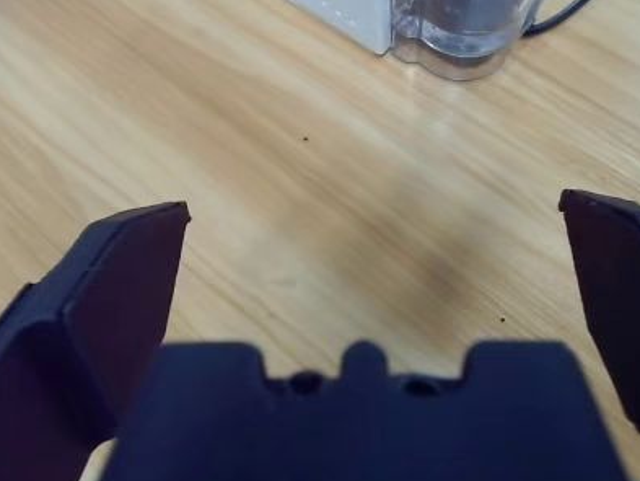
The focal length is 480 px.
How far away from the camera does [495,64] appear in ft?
0.959

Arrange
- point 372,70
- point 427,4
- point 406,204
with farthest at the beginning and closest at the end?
1. point 372,70
2. point 406,204
3. point 427,4

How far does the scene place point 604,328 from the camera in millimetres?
95

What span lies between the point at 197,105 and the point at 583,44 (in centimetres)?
25.4

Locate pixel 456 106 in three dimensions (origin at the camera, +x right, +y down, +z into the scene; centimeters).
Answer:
(8.6, -8.4, 29.7)

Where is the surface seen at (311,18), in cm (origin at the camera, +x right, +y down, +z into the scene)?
(-0.5, -15.1, 32.8)

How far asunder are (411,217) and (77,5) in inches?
11.21

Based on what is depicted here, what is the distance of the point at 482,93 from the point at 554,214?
0.088 metres

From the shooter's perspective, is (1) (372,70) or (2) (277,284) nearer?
(2) (277,284)

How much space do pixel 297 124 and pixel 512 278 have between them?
161mm

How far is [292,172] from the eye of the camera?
0.301m

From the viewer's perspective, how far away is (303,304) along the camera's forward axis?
0.914 ft

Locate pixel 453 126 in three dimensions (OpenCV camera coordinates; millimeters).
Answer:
(83, -71, 294)

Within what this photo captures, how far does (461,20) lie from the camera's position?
254 mm

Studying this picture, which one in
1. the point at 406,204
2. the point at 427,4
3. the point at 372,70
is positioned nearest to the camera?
the point at 427,4

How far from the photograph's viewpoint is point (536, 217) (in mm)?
272

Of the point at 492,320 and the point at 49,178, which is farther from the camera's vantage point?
the point at 49,178

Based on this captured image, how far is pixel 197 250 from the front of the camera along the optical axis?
0.296m

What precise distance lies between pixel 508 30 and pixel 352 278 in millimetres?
168

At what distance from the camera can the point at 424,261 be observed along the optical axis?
27.5 cm

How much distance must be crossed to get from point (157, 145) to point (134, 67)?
63 mm

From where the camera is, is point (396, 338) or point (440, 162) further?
point (440, 162)

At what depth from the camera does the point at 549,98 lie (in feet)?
0.951
